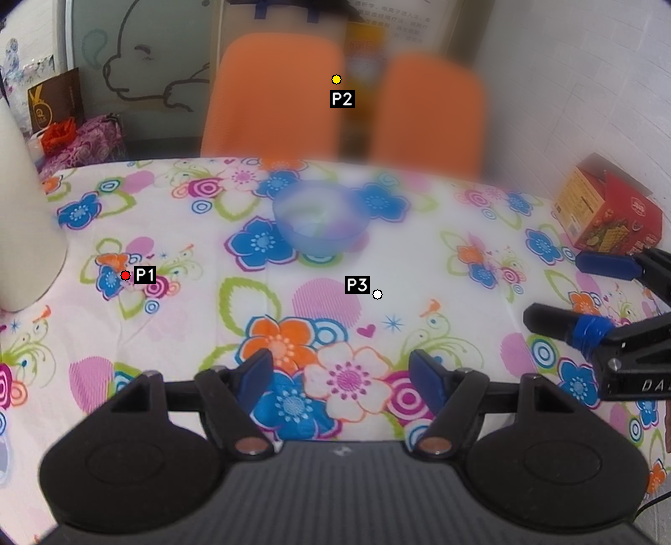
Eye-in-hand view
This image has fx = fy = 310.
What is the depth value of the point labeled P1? 26cm
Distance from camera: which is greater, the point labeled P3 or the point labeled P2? The point labeled P2
